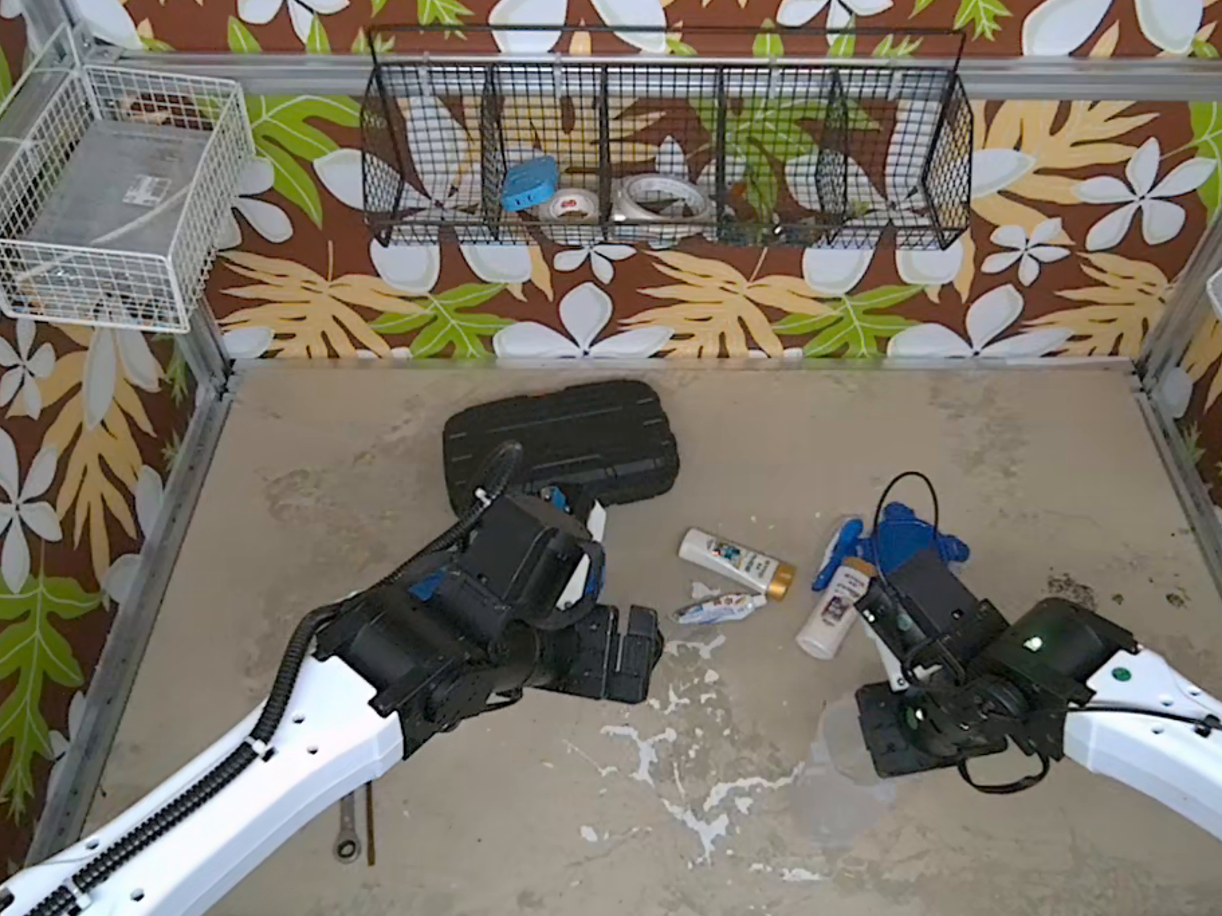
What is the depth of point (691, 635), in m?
0.995
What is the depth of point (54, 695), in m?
0.937
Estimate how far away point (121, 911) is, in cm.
41.7
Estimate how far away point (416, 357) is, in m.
1.275
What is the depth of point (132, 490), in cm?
109.4
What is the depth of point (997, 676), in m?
0.568
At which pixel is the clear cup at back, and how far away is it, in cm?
(798, 435), 114.9 cm
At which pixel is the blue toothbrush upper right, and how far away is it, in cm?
(848, 543), 105.6 cm
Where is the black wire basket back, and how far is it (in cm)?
(762, 138), 99.3 cm
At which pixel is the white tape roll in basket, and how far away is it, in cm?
(655, 191), 100.3 cm
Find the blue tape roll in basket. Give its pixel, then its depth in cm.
(531, 181), 97.8 cm
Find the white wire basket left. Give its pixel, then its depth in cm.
(109, 196), 87.1 cm
